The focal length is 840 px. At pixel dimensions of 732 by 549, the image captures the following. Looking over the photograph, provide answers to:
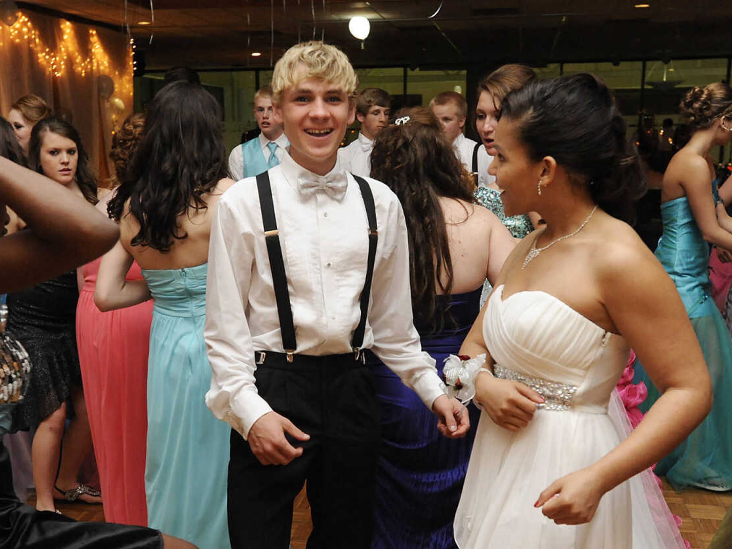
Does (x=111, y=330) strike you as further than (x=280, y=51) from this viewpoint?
No

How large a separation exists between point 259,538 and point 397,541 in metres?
0.92

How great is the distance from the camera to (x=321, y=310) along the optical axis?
75.1 inches

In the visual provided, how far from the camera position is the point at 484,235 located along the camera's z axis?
269 centimetres

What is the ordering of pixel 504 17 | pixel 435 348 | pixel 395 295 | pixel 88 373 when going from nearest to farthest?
pixel 395 295
pixel 435 348
pixel 88 373
pixel 504 17

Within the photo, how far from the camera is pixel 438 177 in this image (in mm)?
2693

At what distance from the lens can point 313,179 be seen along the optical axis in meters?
1.98

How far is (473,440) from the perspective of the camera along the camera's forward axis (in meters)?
2.47

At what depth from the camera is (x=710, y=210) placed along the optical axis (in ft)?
13.5

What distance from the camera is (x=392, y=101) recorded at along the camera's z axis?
8.85m

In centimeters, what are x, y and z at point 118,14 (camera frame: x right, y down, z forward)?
(-223, -235, 742)

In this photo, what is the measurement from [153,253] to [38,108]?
2188mm

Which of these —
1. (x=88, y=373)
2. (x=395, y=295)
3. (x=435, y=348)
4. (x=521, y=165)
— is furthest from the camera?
(x=88, y=373)

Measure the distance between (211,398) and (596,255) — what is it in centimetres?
88

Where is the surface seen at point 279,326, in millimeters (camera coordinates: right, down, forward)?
(-201, 120, 1927)

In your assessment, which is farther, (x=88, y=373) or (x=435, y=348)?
(x=88, y=373)

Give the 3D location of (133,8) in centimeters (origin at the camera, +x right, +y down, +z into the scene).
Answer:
(-201, -230, 711)

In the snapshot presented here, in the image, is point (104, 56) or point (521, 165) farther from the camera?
point (104, 56)

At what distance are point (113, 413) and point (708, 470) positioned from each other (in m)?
2.76

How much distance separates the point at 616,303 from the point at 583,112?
0.36 meters

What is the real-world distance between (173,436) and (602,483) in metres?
1.59

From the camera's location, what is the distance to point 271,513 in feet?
6.27

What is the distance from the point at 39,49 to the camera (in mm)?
7166
